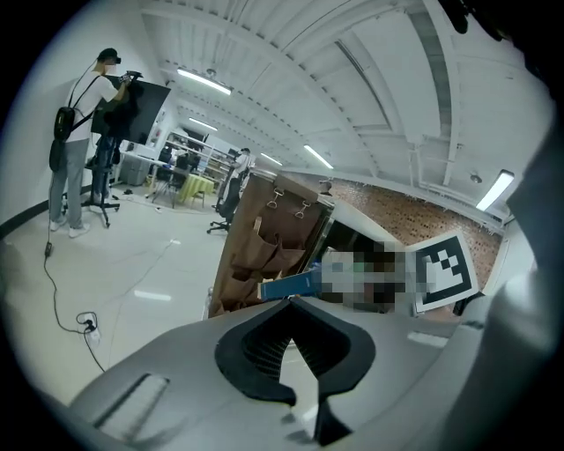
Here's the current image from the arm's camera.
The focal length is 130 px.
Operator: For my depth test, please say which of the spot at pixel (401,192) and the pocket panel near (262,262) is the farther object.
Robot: Given the spot at pixel (401,192) and the pocket panel near (262,262), the farther one from the lens is the spot at pixel (401,192).
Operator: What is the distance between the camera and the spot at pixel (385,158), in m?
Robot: From the look of it, the spot at pixel (385,158) is 2.30 metres from the camera.
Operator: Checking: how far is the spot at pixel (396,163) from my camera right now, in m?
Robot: The camera sees the spot at pixel (396,163) at a depth of 2.18 metres.
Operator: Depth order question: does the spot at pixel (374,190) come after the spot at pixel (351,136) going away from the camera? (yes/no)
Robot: Yes.
